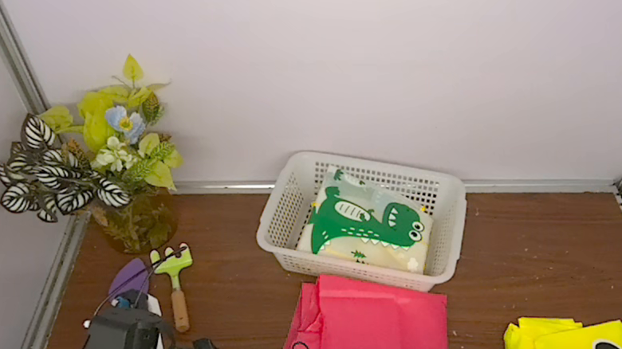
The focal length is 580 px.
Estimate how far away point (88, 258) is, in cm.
113.6
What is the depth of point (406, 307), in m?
0.999
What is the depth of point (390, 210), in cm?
111.7
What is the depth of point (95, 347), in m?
0.544
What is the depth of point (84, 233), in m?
1.186
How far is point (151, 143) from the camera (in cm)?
98.3
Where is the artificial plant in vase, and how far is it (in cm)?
(109, 155), 96.7 cm
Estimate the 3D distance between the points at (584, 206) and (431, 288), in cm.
45.1
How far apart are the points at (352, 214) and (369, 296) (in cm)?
16.4
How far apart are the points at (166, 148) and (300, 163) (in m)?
0.278
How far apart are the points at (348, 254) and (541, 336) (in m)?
0.359
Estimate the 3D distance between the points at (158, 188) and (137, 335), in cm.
48.4
